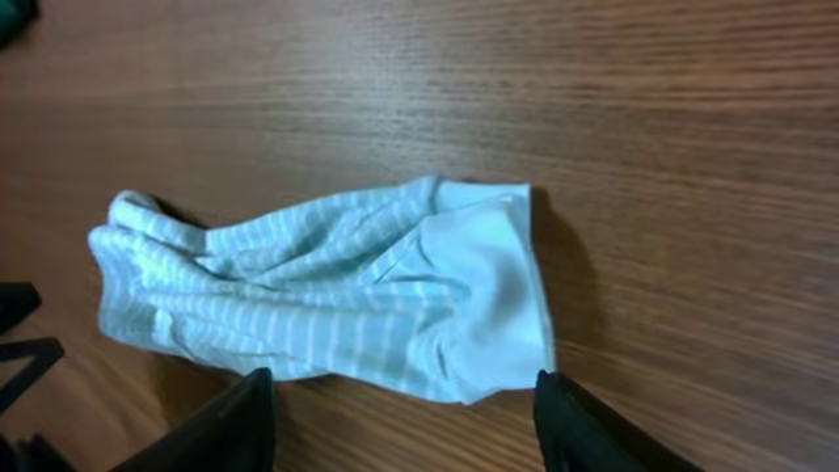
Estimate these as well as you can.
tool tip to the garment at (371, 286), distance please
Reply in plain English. Straight-line range from the fingertips to the garment at (371, 286): 3.2 in.
